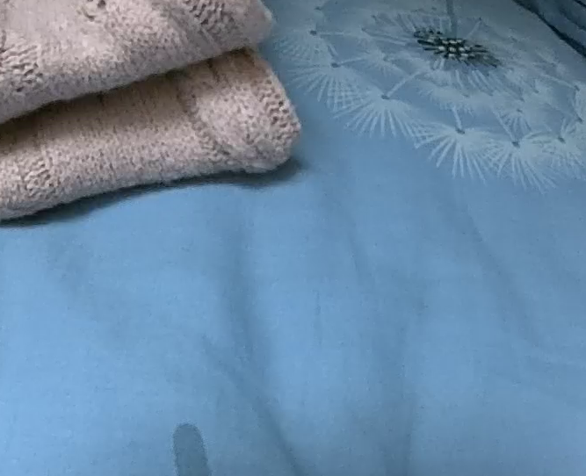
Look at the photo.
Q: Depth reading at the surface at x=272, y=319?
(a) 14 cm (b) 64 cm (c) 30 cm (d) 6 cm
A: a
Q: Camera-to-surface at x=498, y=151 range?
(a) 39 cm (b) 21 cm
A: b
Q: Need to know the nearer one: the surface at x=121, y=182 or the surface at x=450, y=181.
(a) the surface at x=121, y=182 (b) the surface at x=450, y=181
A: a
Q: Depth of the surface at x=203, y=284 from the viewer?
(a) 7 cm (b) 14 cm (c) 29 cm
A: b
